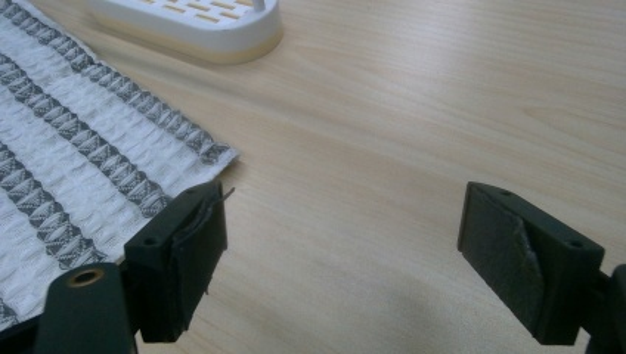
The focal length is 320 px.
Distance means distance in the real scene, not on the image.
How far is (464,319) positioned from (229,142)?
0.137 meters

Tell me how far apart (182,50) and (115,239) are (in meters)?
0.141

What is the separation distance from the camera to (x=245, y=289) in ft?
0.431

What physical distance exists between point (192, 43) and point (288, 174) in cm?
12.0

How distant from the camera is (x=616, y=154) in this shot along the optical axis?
157 mm

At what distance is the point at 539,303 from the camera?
0.067m

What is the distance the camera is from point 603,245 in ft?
0.435

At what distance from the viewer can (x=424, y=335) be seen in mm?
118

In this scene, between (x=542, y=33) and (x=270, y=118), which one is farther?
(x=542, y=33)

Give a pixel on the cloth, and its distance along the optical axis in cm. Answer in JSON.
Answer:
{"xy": [67, 155], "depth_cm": 16.6}

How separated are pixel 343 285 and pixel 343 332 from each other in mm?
18

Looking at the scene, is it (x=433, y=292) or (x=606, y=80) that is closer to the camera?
(x=433, y=292)

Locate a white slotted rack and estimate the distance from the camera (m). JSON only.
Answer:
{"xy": [200, 22], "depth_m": 0.199}

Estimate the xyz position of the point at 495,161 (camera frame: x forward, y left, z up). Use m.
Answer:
(0.159, -0.091, 0.008)

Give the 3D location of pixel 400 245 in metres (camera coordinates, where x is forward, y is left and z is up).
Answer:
(0.138, -0.038, -0.030)

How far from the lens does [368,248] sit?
138mm

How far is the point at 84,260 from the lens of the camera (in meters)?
0.135

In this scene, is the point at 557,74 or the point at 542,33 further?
the point at 542,33

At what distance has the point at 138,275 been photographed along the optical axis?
0.063 meters
